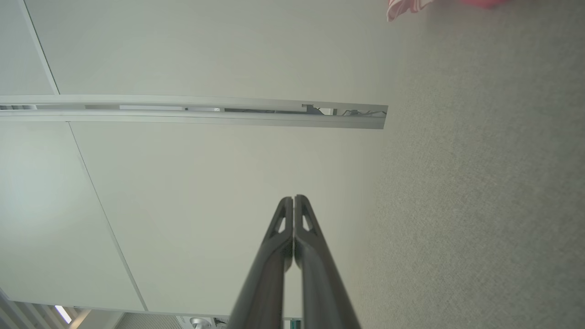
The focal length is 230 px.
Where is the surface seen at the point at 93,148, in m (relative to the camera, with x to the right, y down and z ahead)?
(-0.668, -0.114, 0.738)

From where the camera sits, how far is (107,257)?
0.954m

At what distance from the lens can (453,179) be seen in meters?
0.196

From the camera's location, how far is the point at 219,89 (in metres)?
0.656

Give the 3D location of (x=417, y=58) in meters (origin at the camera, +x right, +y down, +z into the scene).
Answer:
(0.155, -0.154, 0.275)

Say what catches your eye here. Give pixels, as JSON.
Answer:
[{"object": "garment", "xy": [404, 7]}]

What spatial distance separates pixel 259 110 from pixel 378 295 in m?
0.577

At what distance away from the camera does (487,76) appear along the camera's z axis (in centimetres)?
16.7

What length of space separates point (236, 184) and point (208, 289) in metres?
0.565

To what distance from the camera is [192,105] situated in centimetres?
67.8

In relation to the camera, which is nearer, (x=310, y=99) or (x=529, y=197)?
(x=529, y=197)

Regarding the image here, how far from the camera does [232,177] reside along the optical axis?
2.533ft

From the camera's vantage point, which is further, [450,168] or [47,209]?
[47,209]

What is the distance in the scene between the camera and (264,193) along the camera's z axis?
79.2 cm

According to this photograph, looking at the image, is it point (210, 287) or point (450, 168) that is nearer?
point (450, 168)

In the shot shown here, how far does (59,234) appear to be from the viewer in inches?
35.76

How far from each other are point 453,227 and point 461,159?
59mm

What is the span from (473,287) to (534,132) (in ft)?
0.385
